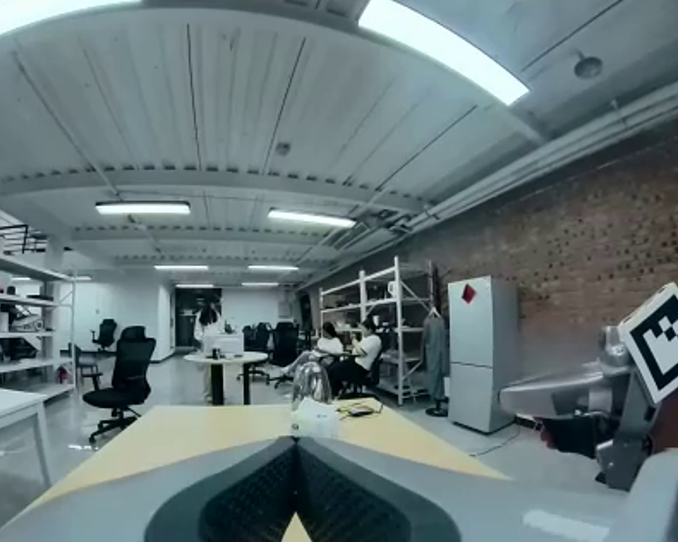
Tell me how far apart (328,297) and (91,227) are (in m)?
4.688

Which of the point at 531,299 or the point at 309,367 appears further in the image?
the point at 531,299

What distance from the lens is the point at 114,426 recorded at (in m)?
1.556

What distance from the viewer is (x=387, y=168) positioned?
10.051ft

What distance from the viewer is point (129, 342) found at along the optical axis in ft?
6.507

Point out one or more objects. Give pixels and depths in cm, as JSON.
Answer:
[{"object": "desk", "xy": [186, 434], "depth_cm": 60.3}]

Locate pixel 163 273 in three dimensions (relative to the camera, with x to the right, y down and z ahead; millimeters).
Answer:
(-3635, -57, 4696)

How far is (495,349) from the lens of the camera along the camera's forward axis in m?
2.215

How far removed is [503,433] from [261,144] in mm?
3671

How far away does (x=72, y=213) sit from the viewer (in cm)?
270.9

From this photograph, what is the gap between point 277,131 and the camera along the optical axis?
89.69 inches

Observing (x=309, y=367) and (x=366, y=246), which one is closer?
(x=309, y=367)

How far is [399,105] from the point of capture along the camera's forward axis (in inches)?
82.81

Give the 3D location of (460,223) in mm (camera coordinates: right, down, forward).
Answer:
(1608, -646, 3418)

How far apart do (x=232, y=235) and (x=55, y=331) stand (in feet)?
10.791

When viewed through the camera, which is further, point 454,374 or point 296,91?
point 454,374

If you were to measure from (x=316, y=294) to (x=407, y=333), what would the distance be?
2.201 metres

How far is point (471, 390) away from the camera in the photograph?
2309 millimetres
